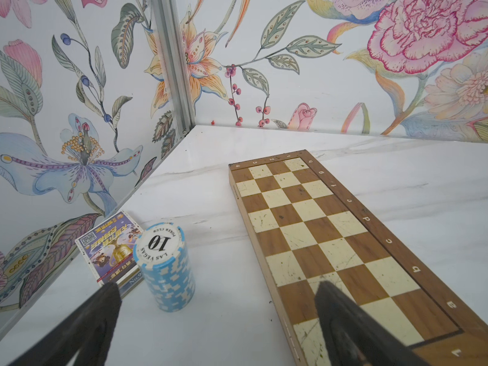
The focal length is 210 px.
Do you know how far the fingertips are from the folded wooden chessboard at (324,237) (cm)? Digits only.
13.6

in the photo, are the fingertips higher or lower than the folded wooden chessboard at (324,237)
lower

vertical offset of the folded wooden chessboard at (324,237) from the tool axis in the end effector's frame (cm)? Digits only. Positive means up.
-4.3

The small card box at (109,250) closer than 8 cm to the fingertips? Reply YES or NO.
NO

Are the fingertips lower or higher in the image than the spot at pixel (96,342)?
higher

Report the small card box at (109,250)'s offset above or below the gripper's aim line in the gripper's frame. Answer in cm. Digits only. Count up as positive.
-7.1

